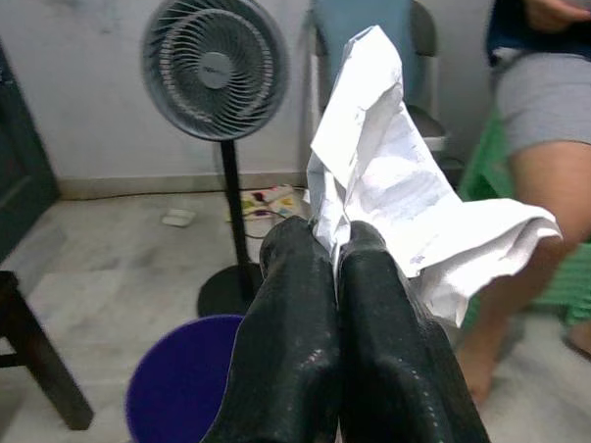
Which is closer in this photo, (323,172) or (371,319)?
(371,319)

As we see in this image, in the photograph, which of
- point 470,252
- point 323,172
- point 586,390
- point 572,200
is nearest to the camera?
point 323,172

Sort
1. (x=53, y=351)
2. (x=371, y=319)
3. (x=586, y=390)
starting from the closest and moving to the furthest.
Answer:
(x=371, y=319) < (x=53, y=351) < (x=586, y=390)

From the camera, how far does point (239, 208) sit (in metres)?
0.947

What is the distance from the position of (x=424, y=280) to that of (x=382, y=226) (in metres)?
0.020

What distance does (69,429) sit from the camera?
849 millimetres

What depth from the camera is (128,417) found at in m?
0.566

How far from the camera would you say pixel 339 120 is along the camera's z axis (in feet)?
0.316

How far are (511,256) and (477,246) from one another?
0.011 m

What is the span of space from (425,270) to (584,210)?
0.647m

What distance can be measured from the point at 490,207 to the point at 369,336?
0.078 m

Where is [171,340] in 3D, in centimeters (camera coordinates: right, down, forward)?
(-21.6, 20.6, 68.6)

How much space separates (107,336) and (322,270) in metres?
1.112

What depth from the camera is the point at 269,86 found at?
715 millimetres

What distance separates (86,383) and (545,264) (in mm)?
988

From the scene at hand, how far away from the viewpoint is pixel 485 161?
1.000 meters

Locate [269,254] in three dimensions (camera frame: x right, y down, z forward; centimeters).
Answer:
(-0.5, 0.7, 8.1)

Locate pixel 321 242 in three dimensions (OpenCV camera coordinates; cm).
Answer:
(0.5, 0.4, 7.9)

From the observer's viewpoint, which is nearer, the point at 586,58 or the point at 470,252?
the point at 470,252

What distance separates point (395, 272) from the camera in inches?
2.76

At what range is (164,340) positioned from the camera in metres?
0.671

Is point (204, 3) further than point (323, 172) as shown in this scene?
Yes

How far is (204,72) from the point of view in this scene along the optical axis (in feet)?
2.257
